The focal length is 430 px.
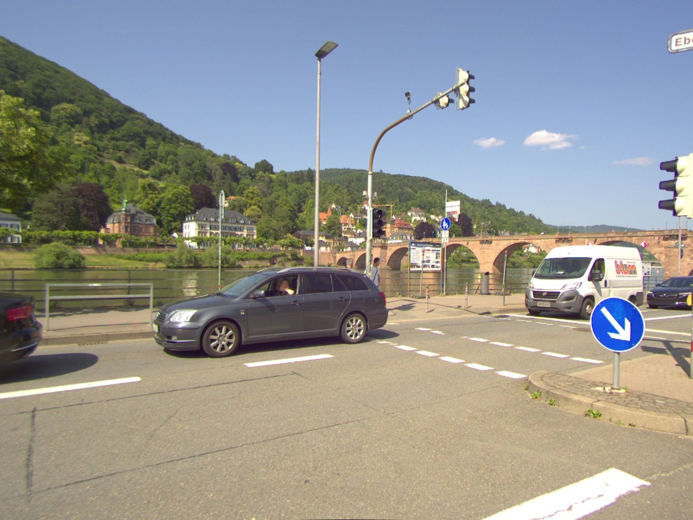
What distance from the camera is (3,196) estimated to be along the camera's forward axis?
9.82 metres

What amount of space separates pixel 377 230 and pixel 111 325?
7.42 meters

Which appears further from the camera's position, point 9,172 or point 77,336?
point 9,172

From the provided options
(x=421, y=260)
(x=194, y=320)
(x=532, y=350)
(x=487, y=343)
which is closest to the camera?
(x=194, y=320)

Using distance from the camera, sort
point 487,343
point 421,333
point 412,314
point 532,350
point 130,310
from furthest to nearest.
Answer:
1. point 412,314
2. point 130,310
3. point 421,333
4. point 487,343
5. point 532,350

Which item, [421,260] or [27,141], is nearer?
[27,141]

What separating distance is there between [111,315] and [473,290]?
15970 mm

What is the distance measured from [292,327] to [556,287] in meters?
9.69

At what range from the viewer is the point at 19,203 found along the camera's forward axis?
35.5 ft

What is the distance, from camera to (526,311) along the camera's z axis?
14615 millimetres

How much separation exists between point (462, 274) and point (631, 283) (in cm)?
720

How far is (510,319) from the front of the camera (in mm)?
12193

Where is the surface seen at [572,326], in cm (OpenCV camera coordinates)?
(580, 165, 1084)

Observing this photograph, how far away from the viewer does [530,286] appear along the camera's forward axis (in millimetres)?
14459

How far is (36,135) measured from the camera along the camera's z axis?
1015cm

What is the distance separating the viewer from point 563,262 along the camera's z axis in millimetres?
15711

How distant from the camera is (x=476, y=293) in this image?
19612mm

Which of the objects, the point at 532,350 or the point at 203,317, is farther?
the point at 532,350

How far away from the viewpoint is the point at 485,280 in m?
21.4

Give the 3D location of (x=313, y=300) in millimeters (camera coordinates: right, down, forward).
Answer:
(-629, 739, 8122)

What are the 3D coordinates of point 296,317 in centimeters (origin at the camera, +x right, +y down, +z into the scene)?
(-94, 104, 794)

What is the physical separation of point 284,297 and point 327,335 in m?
1.60

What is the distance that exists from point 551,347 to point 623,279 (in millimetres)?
9454
